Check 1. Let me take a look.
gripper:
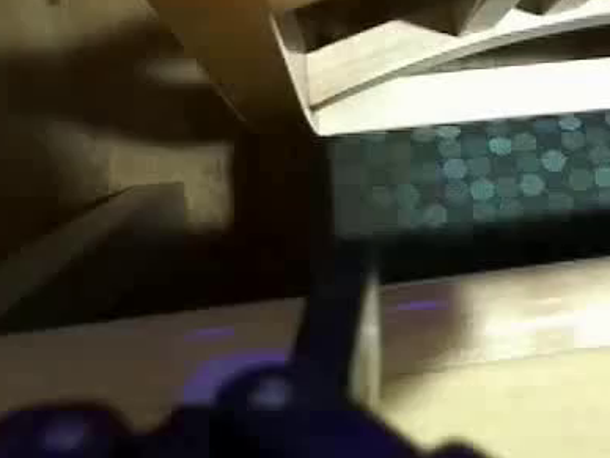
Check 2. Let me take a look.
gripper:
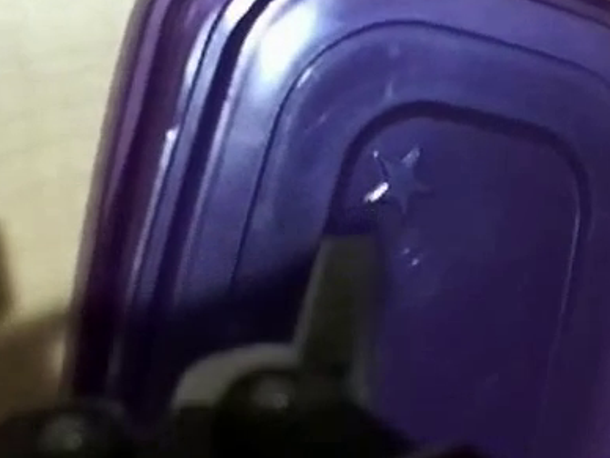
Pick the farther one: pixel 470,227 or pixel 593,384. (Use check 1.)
pixel 470,227

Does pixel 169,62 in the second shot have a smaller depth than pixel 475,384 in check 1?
yes

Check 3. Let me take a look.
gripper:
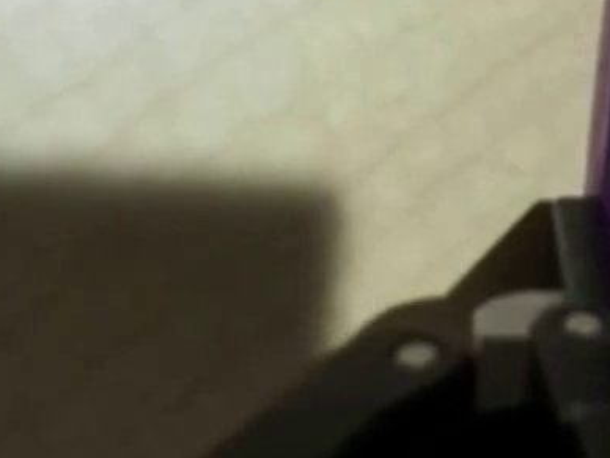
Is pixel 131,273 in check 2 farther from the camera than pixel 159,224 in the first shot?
no

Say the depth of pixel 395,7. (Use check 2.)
286 mm

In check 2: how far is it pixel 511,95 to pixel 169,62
92 mm

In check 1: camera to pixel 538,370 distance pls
400 mm

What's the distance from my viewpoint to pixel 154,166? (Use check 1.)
1164 mm

